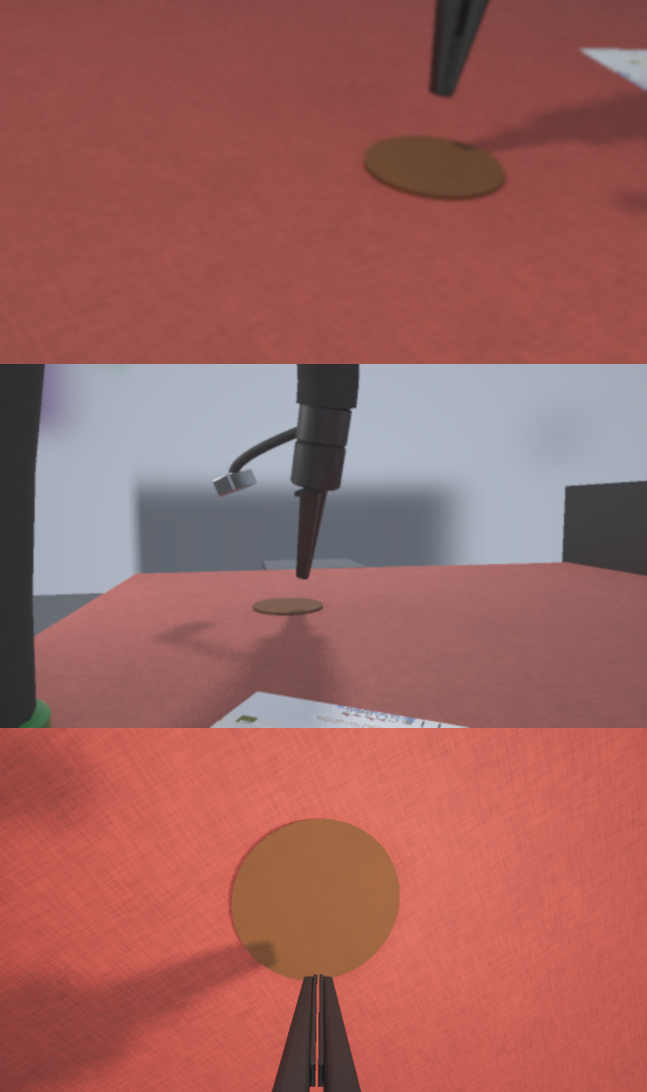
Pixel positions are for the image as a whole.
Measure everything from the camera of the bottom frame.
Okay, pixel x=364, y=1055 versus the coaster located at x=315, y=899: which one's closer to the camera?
Looks like the coaster located at x=315, y=899.

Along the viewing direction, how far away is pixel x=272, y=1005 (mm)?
It's roughly 192 millimetres from the lens.

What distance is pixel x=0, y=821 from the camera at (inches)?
Pixel x=0, y=821 sits about 5.2 inches away.

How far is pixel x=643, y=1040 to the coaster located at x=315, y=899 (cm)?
Looks like 36.4 centimetres.

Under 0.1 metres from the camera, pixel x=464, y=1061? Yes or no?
No.

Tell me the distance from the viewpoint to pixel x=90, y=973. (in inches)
Its depth is about 6.4 inches.

